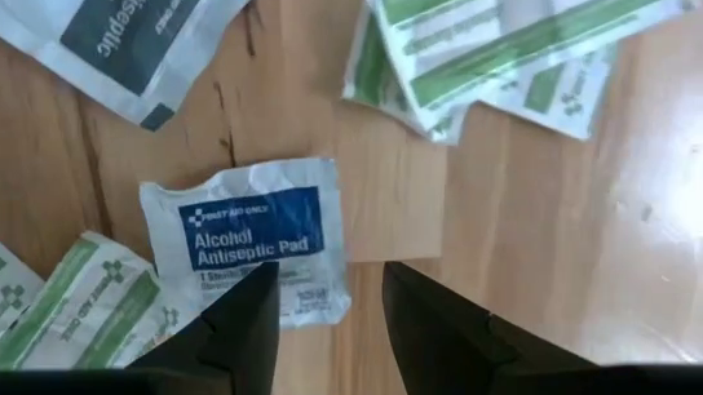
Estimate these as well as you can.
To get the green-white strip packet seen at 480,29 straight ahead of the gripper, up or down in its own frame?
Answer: up
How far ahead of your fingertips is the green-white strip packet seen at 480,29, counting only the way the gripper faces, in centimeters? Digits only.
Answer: 1.2
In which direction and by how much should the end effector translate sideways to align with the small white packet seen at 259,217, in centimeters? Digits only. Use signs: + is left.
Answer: 2.0
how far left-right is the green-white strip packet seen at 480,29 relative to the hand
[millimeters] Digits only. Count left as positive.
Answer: -33
